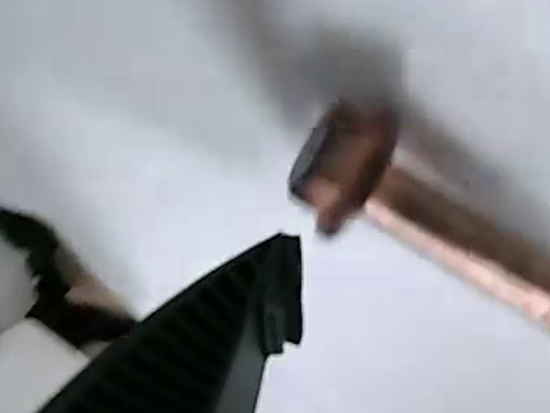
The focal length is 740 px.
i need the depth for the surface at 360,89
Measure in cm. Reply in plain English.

In this image, the depth of the surface at 360,89 is roughly 12.4 centimetres.

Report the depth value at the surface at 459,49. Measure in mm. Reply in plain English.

The surface at 459,49 appears at a camera distance of 108 millimetres.

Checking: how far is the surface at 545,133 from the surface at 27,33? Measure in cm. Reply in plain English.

The segment joining the surface at 545,133 and the surface at 27,33 has a length of 10.3 centimetres.

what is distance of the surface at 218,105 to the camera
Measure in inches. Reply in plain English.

The surface at 218,105 is at a depth of 5.6 inches.

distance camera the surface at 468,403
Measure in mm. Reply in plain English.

The camera sees the surface at 468,403 at a depth of 183 millimetres.

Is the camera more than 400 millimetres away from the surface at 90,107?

no

